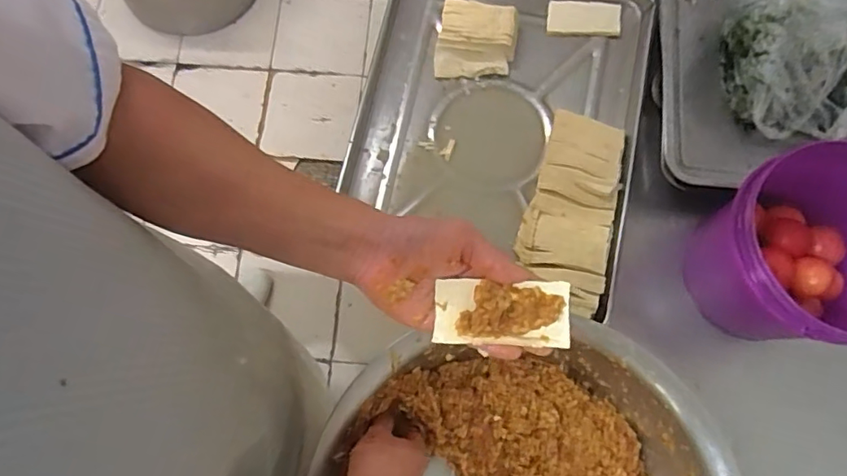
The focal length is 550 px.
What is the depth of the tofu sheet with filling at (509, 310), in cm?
45.8
